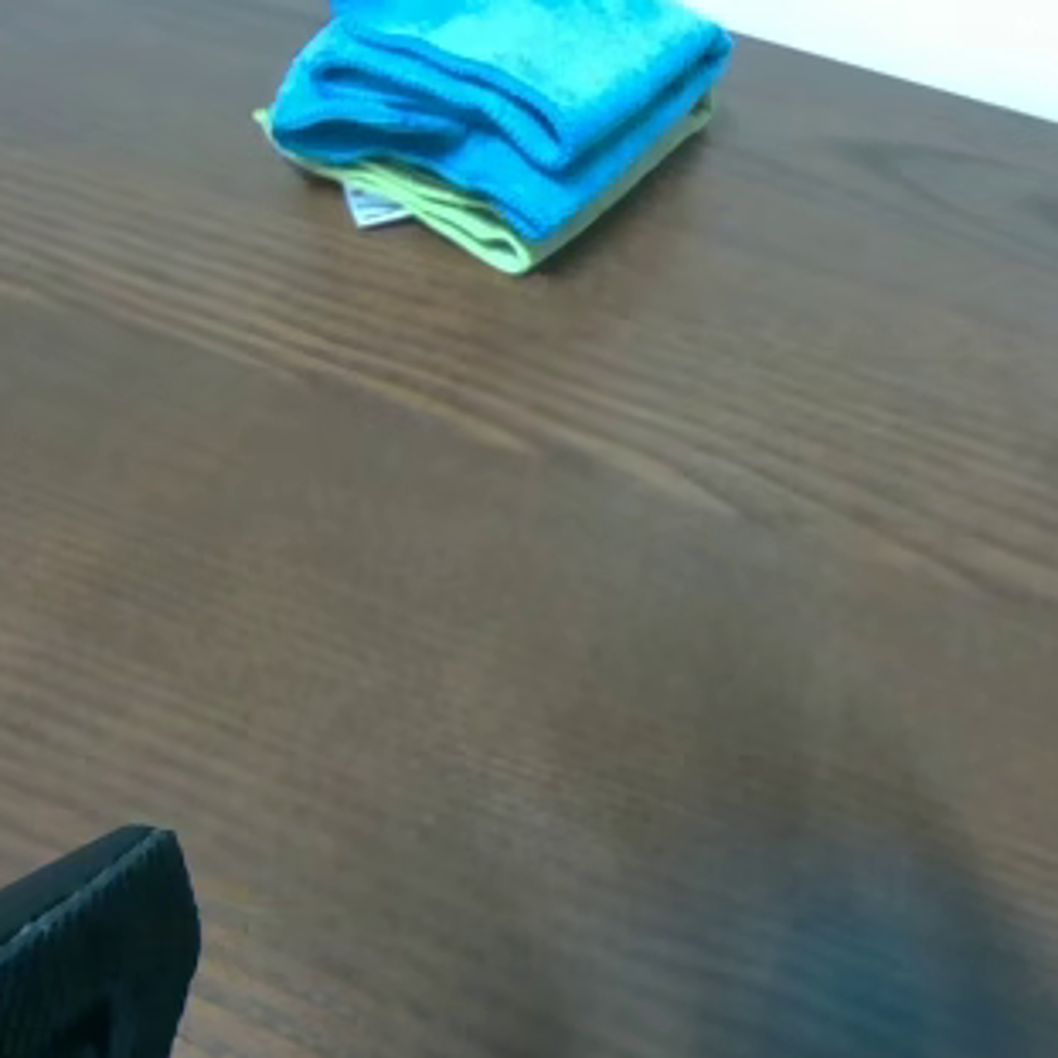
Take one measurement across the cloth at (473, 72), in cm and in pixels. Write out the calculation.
Actual size ≈ 11.4 cm
Edge pixels: (332, 2), (639, 155)
Apparent size = √((639 - 332)² + (155 - 2)²) = 343 px
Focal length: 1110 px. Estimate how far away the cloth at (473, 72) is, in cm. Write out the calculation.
Distance from the camera = focal length · actual size / apparent size = 1110 · 11.4 / 343 = 36.9 cm
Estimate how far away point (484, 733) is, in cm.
25.8
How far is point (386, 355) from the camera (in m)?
0.347
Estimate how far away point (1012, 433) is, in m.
0.375
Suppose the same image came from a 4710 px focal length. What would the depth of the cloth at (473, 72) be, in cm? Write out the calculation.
Distance from the camera = focal length · actual size / apparent size = 4710 · 11.4 / 343 = 156.5 cm
